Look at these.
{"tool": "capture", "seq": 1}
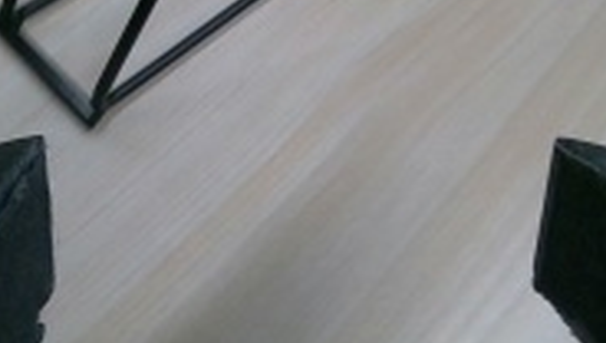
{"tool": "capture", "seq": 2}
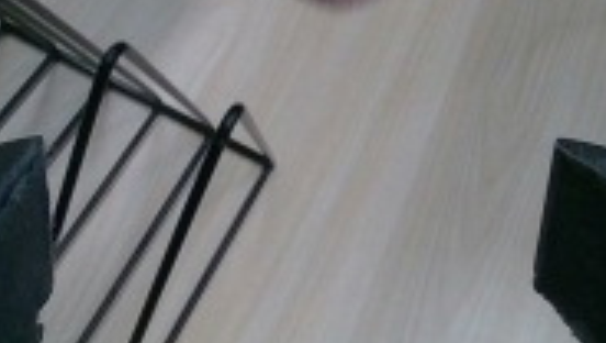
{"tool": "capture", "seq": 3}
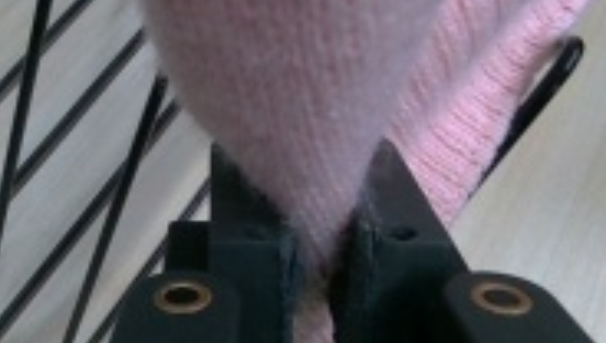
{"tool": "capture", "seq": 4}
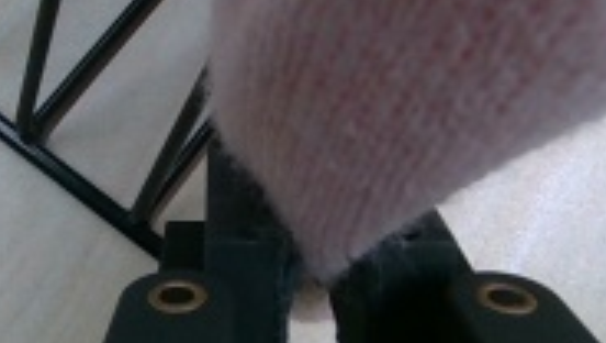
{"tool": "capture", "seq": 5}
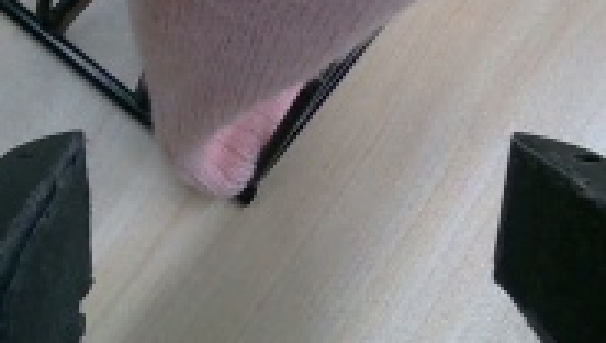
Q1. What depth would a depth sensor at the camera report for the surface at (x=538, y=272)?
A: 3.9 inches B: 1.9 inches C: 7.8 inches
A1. A

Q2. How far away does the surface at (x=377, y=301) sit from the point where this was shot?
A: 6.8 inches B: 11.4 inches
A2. A

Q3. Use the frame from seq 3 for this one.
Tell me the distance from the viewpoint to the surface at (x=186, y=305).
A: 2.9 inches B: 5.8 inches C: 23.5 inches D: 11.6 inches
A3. A

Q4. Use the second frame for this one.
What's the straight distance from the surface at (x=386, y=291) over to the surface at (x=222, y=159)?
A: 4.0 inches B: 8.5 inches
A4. A

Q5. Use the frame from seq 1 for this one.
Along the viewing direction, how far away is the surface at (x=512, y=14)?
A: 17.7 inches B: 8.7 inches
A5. B

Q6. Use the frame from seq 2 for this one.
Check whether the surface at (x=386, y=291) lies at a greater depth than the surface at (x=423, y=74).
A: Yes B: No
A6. B

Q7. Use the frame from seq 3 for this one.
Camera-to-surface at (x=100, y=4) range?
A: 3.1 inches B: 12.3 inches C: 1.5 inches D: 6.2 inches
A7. B

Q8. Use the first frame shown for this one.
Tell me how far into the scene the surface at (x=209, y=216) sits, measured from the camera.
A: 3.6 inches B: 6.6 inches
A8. B

